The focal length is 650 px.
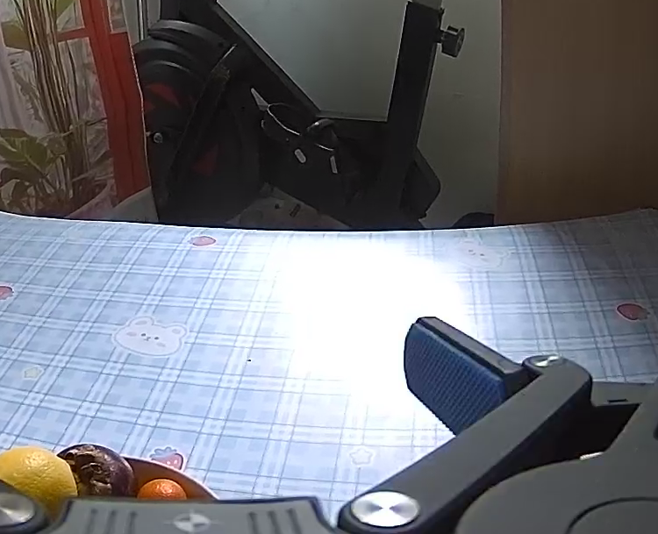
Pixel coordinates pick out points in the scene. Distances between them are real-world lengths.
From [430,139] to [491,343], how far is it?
1.006m

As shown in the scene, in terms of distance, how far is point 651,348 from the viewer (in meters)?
0.486

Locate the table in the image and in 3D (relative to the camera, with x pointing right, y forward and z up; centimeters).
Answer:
[285, 310], at (-3.8, 57.6, -3.9)

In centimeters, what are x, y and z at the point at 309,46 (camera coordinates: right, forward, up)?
(-4.0, 156.0, 54.2)

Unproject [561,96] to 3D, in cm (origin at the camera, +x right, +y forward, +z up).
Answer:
(26.6, 68.2, 17.8)

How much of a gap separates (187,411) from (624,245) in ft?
1.445

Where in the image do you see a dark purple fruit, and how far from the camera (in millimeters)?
(96, 468), 347 millimeters

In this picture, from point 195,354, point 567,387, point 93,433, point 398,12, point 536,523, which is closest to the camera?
point 536,523

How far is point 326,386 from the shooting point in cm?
49.2

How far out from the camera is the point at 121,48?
130.3cm

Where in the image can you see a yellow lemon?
[32,473]

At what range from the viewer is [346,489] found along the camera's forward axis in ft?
1.340

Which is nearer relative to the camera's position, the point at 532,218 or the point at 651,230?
the point at 651,230

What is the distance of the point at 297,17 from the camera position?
1530 mm

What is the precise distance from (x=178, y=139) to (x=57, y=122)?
0.340m

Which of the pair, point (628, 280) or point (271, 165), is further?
point (271, 165)

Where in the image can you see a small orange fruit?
[164, 490]

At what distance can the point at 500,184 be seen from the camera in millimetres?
779

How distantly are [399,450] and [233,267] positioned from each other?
279mm

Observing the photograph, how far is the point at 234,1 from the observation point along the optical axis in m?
1.561

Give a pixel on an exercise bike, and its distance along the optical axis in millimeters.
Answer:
(278,81), 1293 millimeters

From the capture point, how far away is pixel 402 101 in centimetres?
119.6
